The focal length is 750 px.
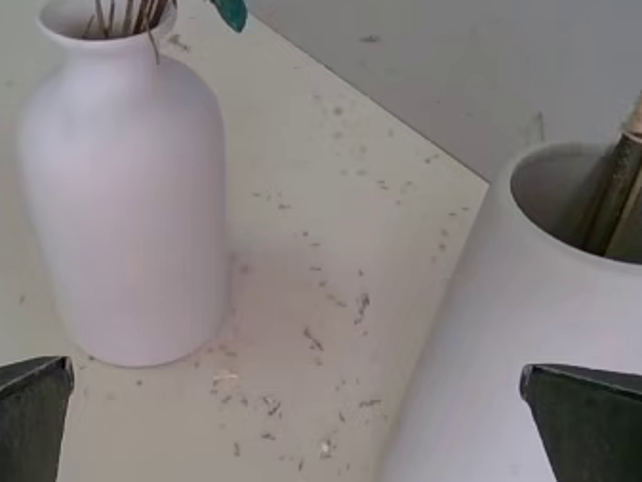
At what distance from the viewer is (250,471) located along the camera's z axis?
0.281 meters

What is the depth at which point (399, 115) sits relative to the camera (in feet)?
1.622

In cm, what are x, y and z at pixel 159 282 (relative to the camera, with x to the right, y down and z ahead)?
(-6.2, 1.6, 28.4)

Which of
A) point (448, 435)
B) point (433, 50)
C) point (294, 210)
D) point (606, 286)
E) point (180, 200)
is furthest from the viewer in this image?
point (433, 50)

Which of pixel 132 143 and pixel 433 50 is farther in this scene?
pixel 433 50

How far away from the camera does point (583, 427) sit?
3.69 inches

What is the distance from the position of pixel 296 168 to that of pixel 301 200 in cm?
3.1

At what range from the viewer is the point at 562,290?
181 millimetres

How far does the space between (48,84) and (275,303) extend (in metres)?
0.147

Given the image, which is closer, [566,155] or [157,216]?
[566,155]

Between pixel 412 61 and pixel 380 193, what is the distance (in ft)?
0.531

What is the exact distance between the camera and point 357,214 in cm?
41.1

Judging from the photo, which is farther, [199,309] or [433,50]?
[433,50]

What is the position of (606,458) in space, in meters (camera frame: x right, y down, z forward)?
(0.033, 0.025, 0.088)

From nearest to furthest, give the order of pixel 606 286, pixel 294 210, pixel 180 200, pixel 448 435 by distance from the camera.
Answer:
1. pixel 606 286
2. pixel 448 435
3. pixel 180 200
4. pixel 294 210

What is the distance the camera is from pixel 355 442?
29.7cm

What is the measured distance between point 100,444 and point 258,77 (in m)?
0.309

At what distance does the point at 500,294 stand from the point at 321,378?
5.54 inches

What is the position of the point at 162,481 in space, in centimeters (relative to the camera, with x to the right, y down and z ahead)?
(-6.0, 9.1, 27.4)

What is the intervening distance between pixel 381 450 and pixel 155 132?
15.0cm

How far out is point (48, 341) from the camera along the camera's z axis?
0.320m

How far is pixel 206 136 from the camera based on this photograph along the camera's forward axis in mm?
271

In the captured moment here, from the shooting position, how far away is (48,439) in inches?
3.63
